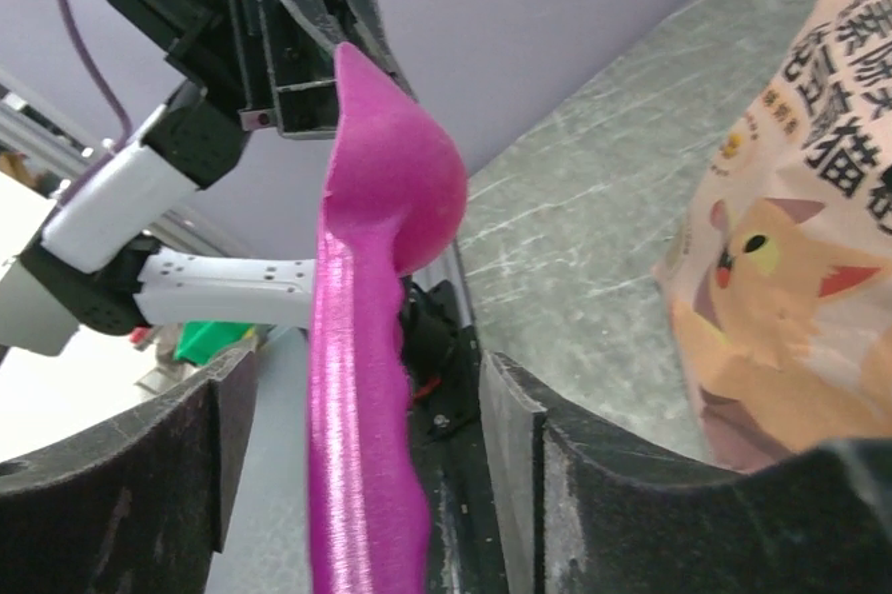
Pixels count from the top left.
Prompt: Laying a cloth over one half of the frame, right or left, which half leaves the part of the bag at pixel column 799, row 271 covered?
Response: right

Prompt: In photo terms, if a rope tied to the bag at pixel column 799, row 271 is pulled rightwards, does the bag at pixel column 799, row 271 move toward the centre or away from the centre?
Response: away from the centre

